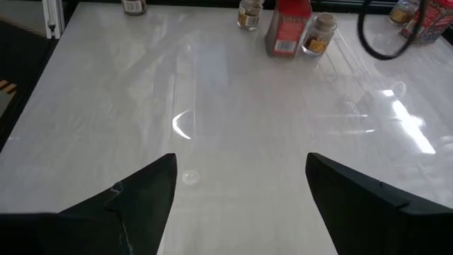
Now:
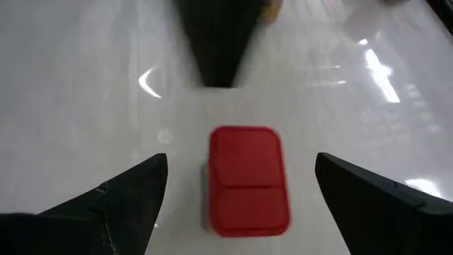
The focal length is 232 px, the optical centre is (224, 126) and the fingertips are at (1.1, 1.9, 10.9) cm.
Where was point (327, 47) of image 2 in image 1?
[352, 97]
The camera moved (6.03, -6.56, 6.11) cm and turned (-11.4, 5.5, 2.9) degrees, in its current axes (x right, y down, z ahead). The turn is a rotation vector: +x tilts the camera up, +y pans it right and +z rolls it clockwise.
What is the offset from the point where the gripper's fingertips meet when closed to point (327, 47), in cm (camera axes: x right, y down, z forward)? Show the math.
Match in image 1: (352, 97)
Lens distortion: small
With the camera's turn undone = (352, 97) rotated by (11.4, -5.5, -2.9) degrees = (327, 45)
Disparity in y = 45 - 47 = -2 px, too small to triangulate
Depth ≈ 30.8 cm
Right of the camera ≈ 13.8 cm
Down from the camera ≈ -10.7 cm
Offset = (right, down, depth) - fingertips = (13.8, -10.7, 30.8) - (1.1, 1.9, 10.9) = (12.7, -12.6, 19.9) cm
Between the fingers? no
